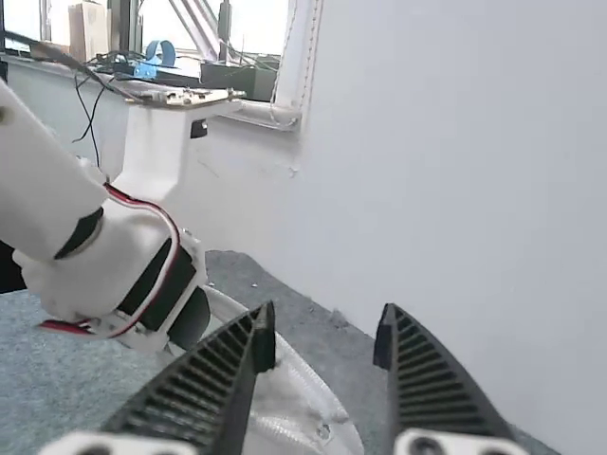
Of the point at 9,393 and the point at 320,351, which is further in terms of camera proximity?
the point at 320,351

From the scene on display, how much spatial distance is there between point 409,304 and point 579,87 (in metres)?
0.329

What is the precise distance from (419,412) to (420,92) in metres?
0.520

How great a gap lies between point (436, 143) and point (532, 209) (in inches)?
5.45

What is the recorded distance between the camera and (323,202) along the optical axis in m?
0.674

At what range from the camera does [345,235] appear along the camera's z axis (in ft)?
2.153

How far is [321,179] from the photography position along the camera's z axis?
671mm

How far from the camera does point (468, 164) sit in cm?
52.1

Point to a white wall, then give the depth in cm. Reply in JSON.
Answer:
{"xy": [473, 143], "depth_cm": 51.4}

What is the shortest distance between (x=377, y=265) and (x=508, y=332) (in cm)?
19.1

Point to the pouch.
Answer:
[299,407]

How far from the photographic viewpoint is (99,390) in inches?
16.72

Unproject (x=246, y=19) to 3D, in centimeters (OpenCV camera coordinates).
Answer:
(-12.0, -38.0, 78.2)

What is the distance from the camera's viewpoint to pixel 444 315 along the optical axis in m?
0.569

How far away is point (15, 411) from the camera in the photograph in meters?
0.385

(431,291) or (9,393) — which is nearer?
(9,393)

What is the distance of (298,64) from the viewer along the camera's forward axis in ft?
2.145

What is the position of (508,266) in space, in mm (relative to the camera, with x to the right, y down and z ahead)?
(233, 46, 507)
